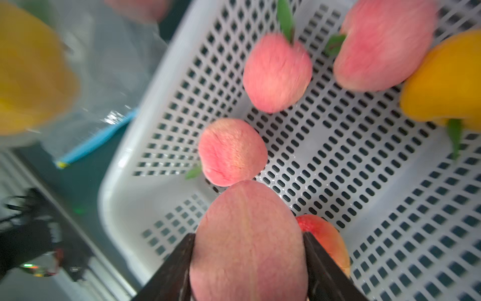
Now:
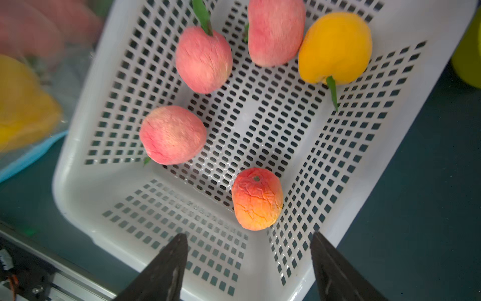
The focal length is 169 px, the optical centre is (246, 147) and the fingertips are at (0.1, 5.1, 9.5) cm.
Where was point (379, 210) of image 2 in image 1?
out of view
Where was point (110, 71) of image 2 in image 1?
[175, 79]
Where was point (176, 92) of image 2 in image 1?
[235, 104]
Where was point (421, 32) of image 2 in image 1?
out of view
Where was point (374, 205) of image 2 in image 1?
out of view
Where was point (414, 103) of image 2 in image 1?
out of view
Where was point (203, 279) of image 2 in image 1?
out of view
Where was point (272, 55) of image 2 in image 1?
[374, 79]
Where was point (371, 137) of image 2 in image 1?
out of view
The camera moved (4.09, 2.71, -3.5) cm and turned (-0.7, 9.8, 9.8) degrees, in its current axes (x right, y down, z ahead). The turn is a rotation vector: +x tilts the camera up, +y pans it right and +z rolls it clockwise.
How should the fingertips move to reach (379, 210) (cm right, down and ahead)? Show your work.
Same point in image 1: out of view, so can't triangulate
Depth: about 24.8 cm
Right of the camera: about 19.6 cm
Down from the camera: about 8.6 cm
Offset = (right, down, depth) - fingertips = (19.6, 8.6, 24.8) - (0.1, 5.1, 9.5) = (19.5, 3.5, 15.3) cm
If I closed now, would that point be between the fingertips? no
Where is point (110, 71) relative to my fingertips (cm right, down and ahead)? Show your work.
Same point in image 1: (175, 79)
Lens distortion: small
With the camera's turn undone = (175, 79) rotated by (0.7, -9.8, -9.8) degrees = (125, 87)
Parallax in y = 87 - 71 = 16 px
Pixels from centre = 87 - 147 = -60 px
Depth = (focal length * move down - pixels from centre * move ahead) / parallax = (169 * 2.71 - (-60) * (-3.5)) / 16 = (457.99 - 210) / 16 = 247.99 / 16 = 15.5 cm
Right of the camera: about -12.5 cm
Down from the camera: about -6.5 cm
Offset = (right, down, depth) - fingertips = (-12.5, -6.5, 15.5) - (0.1, 5.1, 9.5) = (-12.6, -11.6, 6.0) cm
If I closed now, would that point be between the fingertips? no
